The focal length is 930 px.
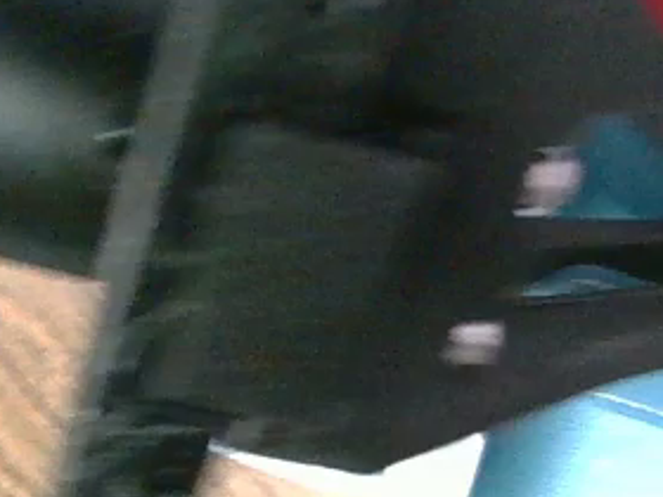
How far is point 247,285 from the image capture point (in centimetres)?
7.4

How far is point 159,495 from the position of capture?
84mm

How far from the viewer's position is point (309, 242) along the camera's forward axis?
0.241 feet

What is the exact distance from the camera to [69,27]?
8.7cm

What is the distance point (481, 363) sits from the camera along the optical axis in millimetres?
112

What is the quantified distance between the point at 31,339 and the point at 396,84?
0.789ft

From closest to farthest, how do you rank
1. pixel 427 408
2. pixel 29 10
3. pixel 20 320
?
pixel 29 10
pixel 427 408
pixel 20 320

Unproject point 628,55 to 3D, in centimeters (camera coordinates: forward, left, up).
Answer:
(9.5, -3.1, 2.0)

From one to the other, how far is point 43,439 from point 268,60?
0.819 ft

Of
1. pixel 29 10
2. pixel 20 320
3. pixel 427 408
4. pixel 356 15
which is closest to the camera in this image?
pixel 356 15

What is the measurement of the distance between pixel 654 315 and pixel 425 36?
6.5 centimetres

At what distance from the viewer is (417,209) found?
0.247 feet

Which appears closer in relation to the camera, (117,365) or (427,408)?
(117,365)

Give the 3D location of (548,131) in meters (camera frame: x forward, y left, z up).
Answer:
(0.096, -0.023, 0.012)

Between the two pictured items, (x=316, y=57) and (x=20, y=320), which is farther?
(x=20, y=320)

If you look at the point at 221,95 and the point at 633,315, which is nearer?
the point at 221,95

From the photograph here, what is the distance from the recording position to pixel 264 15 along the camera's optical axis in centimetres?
6.5

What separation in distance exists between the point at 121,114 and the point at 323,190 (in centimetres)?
2.8

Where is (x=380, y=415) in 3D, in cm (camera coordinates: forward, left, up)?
(10.7, -0.6, -1.9)

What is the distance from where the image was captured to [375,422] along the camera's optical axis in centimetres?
10.7

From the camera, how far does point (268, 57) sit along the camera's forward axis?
0.07 m

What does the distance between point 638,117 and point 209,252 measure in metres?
0.05
